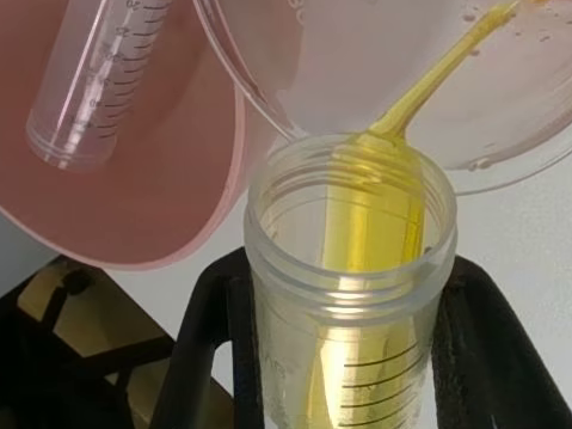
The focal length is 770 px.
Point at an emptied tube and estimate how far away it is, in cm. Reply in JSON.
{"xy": [108, 36], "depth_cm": 24.1}
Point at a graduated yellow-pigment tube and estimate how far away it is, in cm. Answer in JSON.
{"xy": [352, 381], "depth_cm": 11.7}
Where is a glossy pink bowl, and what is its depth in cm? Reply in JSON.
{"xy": [0, 120], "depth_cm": 27.8}
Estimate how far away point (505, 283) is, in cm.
26.8
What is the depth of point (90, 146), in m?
0.27
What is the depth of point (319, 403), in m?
0.12
